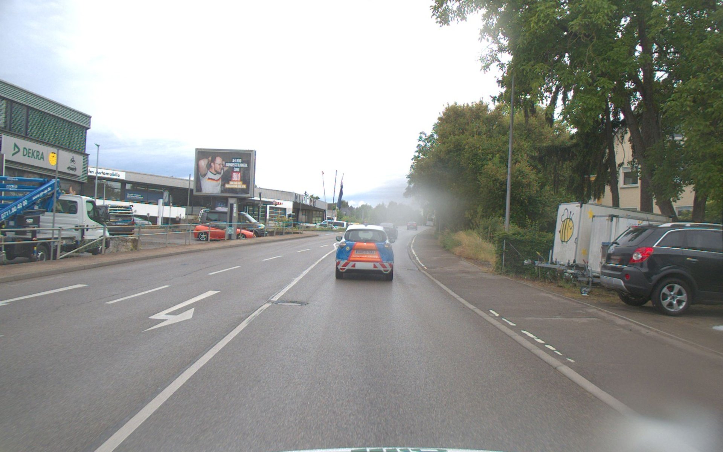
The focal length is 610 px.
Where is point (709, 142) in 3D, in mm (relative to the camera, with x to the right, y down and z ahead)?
(9743, -2168, 17318)

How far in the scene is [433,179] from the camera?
45.4 metres

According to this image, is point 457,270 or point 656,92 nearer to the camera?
point 457,270

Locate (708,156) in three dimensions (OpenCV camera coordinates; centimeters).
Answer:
(995, -182, 1771)

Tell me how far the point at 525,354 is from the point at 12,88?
27.4 m

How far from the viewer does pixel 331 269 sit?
19999 mm

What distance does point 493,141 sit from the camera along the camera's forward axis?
138 ft

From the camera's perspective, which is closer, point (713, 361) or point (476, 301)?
point (713, 361)

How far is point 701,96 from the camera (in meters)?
18.4

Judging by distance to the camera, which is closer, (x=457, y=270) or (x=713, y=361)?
(x=713, y=361)

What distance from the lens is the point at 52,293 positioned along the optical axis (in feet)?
38.3

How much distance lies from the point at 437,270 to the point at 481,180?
2121 centimetres

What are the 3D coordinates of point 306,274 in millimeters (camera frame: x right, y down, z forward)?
(-1819, 1485, 18190)

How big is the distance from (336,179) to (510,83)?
166 feet

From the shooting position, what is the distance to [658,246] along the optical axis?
38.5ft

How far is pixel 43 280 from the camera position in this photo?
13.4 m

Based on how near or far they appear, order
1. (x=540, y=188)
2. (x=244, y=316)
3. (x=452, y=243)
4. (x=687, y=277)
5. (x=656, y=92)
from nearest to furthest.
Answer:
1. (x=244, y=316)
2. (x=687, y=277)
3. (x=656, y=92)
4. (x=452, y=243)
5. (x=540, y=188)

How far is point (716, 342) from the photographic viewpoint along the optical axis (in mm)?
8524

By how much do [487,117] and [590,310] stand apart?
109 feet

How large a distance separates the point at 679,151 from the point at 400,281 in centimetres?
1039

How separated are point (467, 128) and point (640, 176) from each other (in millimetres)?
21726

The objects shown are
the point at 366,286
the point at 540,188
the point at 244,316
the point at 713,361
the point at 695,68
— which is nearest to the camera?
the point at 713,361

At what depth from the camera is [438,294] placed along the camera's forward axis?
13998mm
